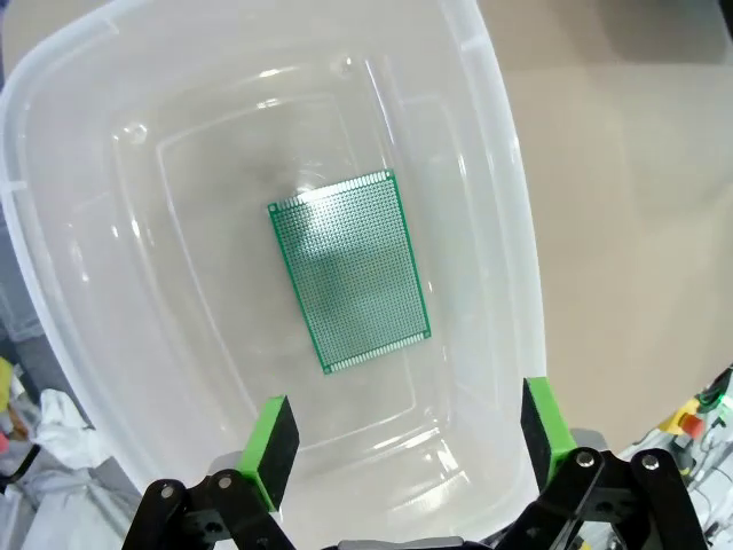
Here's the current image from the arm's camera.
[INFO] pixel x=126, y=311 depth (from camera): 9.4 inches
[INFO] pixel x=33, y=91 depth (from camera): 4.6 inches
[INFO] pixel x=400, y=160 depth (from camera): 10.1 inches
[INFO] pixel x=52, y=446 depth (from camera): 43.9 inches
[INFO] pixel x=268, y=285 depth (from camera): 10.1 inches
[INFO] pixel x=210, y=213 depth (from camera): 9.3 inches
